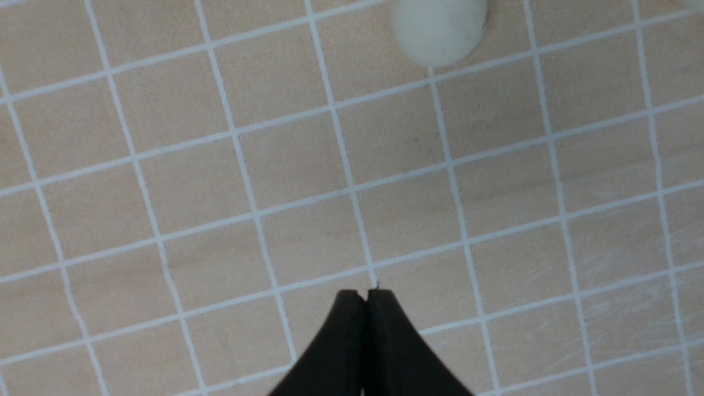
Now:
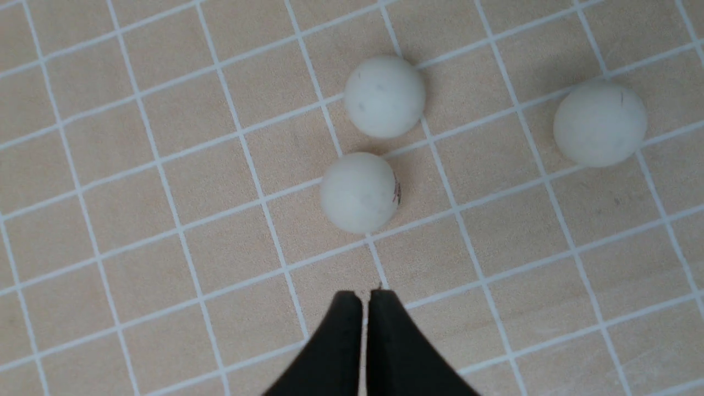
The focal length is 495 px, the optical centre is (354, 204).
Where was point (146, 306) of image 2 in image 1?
[167, 135]
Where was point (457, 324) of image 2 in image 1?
[515, 180]
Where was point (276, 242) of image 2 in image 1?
[324, 74]
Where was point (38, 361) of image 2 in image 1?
[37, 189]
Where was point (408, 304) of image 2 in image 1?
[465, 157]
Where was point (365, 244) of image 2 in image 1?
[426, 85]
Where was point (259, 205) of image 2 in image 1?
[307, 24]
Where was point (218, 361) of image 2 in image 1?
[251, 202]
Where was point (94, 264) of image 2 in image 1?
[101, 79]
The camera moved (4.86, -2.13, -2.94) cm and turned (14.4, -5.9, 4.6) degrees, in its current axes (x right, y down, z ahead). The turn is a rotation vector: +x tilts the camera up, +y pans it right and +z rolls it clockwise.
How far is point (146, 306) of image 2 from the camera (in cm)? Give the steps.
Same point in image 1: (167, 135)
Lens distortion: small
With the camera's turn undone = (167, 135) rotated by (-14.4, 5.9, -4.6) degrees = (224, 273)
Disparity in x = 224 - 146 = 78 px
Pixels from centre = 224 - 354 = -130 px
Depth = (focal length · move right - pixels from centre · move ahead) / disparity = (495 · 4.86 - (-130) · (-2.94)) / 78 = (2405.7 - 382.2) / 78 = 2023.5 / 78 = 25.9 cm
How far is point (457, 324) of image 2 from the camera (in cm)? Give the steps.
Same point in image 1: (515, 180)
Lens distortion: small
With the camera's turn undone = (515, 180) rotated by (-14.4, 5.9, -4.6) degrees = (580, 291)
Disparity in x = 580 - 457 = 123 px
Pixels from centre = 580 - 354 = 226 px
Depth = (focal length · move right - pixels from centre · move ahead) / disparity = (495 · 4.86 - 226 · (-2.94)) / 123 = (2405.7 - (-664.44)) / 123 = 3070.14 / 123 = 25.0 cm
